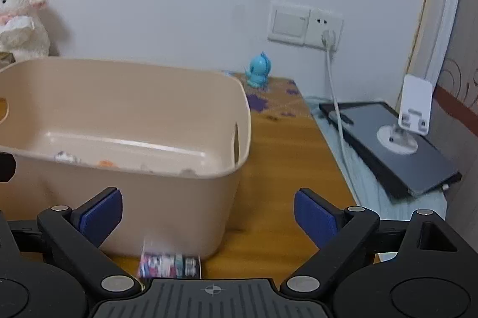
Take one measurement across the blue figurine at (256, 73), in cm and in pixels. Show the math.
Actual span ≈ 7.6 cm
Endpoints: (253, 87), (262, 52)
Span in the image = √((262 − 253)² + (87 − 52)²) = 36 px
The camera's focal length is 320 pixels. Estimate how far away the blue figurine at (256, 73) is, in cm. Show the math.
Distance = focal length × actual span ÷ span in the image = 320 × 7.6 ÷ 36 = 67.6 cm
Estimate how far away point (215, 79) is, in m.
0.37
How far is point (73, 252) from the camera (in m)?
0.07
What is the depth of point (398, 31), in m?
0.67
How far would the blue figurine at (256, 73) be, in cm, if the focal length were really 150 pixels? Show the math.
Distance = focal length × actual span ÷ span in the image = 150 × 7.6 ÷ 36 = 31.7 cm
